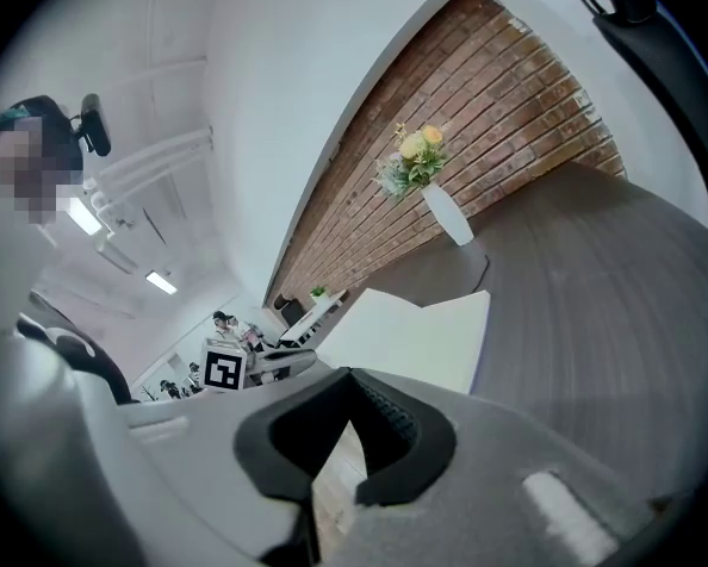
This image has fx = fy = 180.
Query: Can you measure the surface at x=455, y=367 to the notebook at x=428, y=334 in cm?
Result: 9.8
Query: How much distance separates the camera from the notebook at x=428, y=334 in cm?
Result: 29.4
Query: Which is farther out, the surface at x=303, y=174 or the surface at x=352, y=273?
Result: surface at x=352, y=273
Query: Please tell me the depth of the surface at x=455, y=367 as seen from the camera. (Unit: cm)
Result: 19.8
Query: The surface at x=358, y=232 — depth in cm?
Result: 109.5
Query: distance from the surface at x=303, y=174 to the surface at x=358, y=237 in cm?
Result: 49.7
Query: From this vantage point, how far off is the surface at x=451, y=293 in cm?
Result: 35.5
